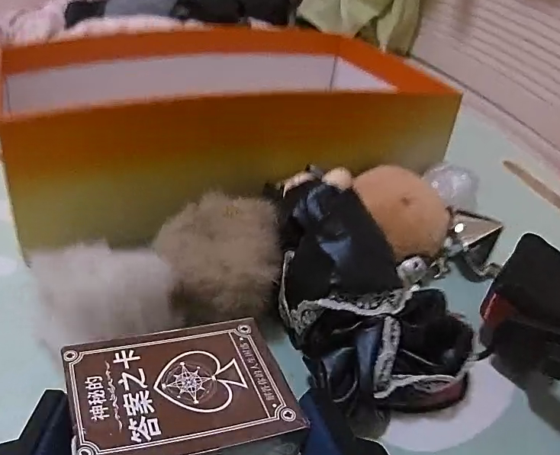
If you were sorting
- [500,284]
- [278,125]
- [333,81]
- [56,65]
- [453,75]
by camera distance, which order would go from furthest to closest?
[453,75] > [333,81] > [56,65] > [278,125] > [500,284]

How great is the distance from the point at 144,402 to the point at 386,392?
0.074 metres

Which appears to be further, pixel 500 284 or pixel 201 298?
pixel 500 284

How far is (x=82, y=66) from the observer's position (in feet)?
0.811

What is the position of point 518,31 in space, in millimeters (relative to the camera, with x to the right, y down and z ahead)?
(512, -411, 833)

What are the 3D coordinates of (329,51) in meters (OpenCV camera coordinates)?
(0.040, -0.126, 0.322)

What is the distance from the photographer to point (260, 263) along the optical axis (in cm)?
15.4

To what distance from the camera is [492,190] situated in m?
0.304

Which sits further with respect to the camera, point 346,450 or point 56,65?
point 56,65

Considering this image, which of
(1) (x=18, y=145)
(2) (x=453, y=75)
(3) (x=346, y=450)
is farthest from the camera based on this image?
(2) (x=453, y=75)

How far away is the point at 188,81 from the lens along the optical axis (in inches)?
11.16

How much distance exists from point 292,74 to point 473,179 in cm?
14.3

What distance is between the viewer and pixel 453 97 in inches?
9.58

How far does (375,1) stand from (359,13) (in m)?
0.053

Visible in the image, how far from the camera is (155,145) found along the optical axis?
169 mm

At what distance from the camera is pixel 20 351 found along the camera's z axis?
13.8cm

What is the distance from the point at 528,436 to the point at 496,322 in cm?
4.5

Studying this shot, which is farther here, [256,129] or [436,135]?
[436,135]

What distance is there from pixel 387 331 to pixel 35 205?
13.2 centimetres

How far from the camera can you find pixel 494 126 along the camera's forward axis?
3.106 ft

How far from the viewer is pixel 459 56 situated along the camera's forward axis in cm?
98.9

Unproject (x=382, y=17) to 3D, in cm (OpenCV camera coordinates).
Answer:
(27.2, -51.9, 107.1)
